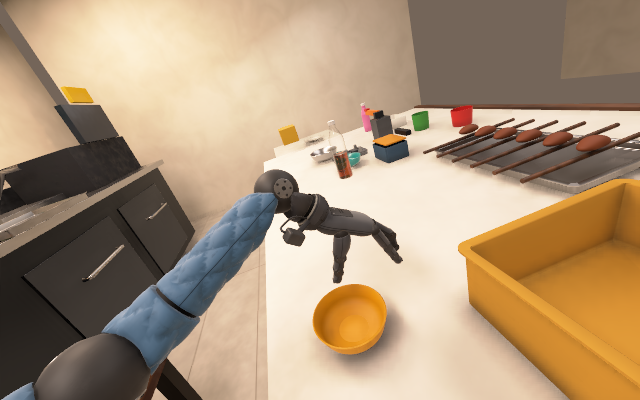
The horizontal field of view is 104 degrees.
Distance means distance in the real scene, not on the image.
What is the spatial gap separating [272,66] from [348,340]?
11.438 feet

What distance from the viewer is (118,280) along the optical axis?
5.635 ft

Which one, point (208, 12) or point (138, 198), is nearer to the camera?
point (138, 198)

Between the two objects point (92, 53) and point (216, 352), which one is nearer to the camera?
point (216, 352)

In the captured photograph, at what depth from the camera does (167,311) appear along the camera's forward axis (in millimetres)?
283

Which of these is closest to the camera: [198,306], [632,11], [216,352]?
[198,306]

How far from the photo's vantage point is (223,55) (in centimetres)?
308.7

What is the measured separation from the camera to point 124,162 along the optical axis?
2.455 m

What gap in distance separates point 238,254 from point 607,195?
621 millimetres

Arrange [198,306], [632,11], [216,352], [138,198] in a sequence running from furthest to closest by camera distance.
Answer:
[632,11], [138,198], [216,352], [198,306]

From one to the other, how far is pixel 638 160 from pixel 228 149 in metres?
3.577

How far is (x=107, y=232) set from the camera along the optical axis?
1778 mm

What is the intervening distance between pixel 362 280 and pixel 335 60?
136.76 inches

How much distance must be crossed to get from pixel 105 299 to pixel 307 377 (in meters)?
1.777

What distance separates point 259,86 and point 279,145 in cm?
80.5

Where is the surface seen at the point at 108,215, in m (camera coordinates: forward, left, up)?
(1.866, 1.584, -0.116)

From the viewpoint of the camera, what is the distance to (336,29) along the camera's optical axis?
3248 millimetres

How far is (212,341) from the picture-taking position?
1561 mm

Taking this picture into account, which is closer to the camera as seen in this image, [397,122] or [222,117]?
[397,122]

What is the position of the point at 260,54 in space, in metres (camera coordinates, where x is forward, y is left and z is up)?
(3.165, 0.756, 1.848)

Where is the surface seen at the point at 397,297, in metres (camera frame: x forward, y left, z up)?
(0.519, -0.162, -0.203)

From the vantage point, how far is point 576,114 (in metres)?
1.077

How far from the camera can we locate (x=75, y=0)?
264.3 centimetres
